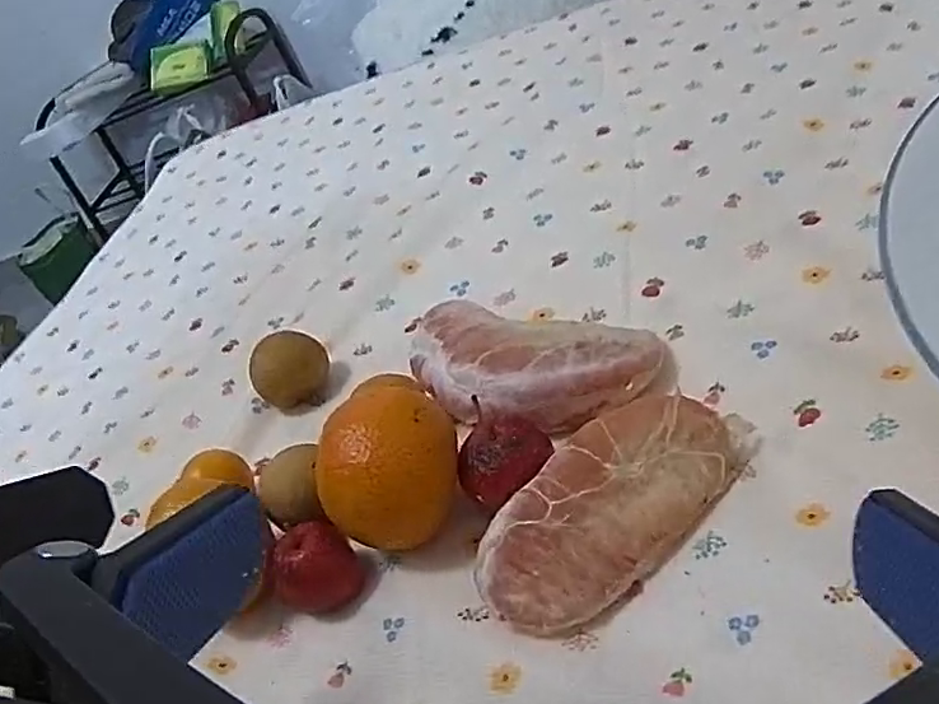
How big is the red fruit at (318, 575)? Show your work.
True size ≈ 2.5 cm
Endpoints: (283, 534), (344, 605)
Size in pixels = √((344 - 283)² + (605 - 534)²) = 94 px
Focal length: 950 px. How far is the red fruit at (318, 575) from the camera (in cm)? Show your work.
Depth = focal length · true size / size in pixels = 950 · 2.5 / 94 = 25.3 cm
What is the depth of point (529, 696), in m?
0.20
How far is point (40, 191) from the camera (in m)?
2.19
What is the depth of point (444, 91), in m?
0.51
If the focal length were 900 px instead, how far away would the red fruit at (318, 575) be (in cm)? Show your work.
Depth = focal length · true size / size in pixels = 900 · 2.5 / 94 = 23.9 cm
